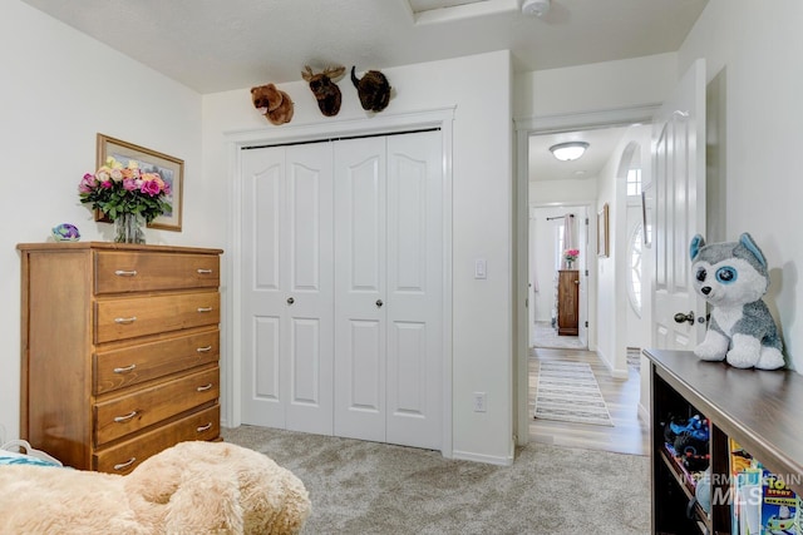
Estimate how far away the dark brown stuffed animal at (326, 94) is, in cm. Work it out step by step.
Edges: (328, 68), (328, 117)
Physical span ≈ 31.3 cm
Span in the image = 117 - 68 = 49 px
Focal length ≈ 420 px
Distance from the camera = focal length × physical span / span in the image = 420 × 31.3 / 49 = 268.3 cm
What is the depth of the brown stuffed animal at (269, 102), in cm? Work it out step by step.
Edges: (254, 86), (290, 122)
Physical span ≈ 33.7 cm
Span in the image = √((290 - 254)² + (122 - 86)²) = 51 px
Distance from the camera = focal length × physical span / span in the image = 420 × 33.7 / 51 = 277.5 cm
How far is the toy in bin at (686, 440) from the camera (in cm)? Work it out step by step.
Edges: (695, 414), (695, 472)
Physical span ≈ 18.9 cm
Span in the image = 472 - 414 = 58 px
Distance from the camera = focal length × physical span / span in the image = 420 × 18.9 / 58 = 136.9 cm
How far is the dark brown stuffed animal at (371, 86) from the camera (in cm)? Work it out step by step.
Edges: (354, 66), (373, 113)
Physical span ≈ 31.0 cm
Span in the image = √((373 - 354)² + (113 - 66)²) = 51 px
Distance from the camera = focal length × physical span / span in the image = 420 × 31.0 / 51 = 255.3 cm
